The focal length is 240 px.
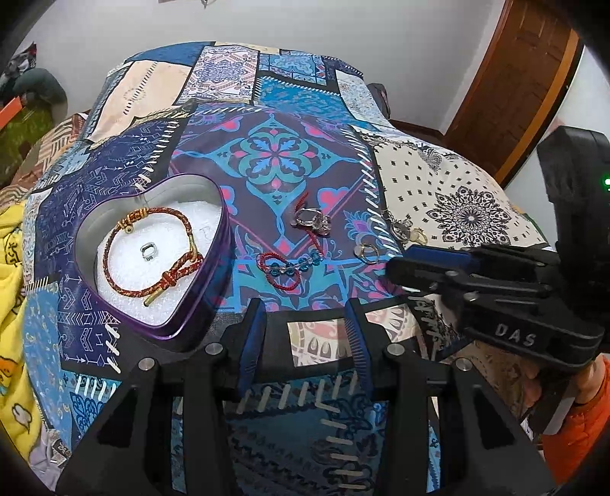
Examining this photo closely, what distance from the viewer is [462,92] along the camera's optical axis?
4.487 feet

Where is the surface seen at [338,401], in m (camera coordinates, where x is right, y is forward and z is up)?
(0.017, 0.105, -0.083)

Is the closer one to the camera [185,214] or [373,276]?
[185,214]

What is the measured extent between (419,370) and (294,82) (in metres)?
0.63

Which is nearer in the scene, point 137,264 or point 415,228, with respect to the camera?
point 137,264

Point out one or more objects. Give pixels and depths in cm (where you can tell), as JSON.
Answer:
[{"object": "cloth", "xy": [458, 198], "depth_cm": 24.0}, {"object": "wooden door", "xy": [515, 76]}, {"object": "small silver ring", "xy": [148, 251]}, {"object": "red-and-gold braided bracelet", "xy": [126, 284]}, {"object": "silver-and-gold ring", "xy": [366, 252]}, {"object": "purple heart-shaped tin", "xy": [198, 313], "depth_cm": 10.0}]

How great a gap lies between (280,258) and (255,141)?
0.12 meters

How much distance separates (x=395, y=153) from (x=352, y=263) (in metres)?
0.16

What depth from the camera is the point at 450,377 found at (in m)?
0.06

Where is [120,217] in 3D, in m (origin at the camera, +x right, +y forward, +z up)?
(-0.119, 0.115, 0.018)

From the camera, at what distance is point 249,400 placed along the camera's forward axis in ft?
0.30

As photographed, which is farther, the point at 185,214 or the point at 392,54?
the point at 392,54

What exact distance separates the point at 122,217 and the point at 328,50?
4.989ft

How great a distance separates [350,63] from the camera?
3.780 ft

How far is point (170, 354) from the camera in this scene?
0.10 m

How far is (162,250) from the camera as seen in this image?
4.29 inches

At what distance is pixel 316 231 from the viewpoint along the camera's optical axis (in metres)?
0.18

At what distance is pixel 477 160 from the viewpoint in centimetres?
145.9
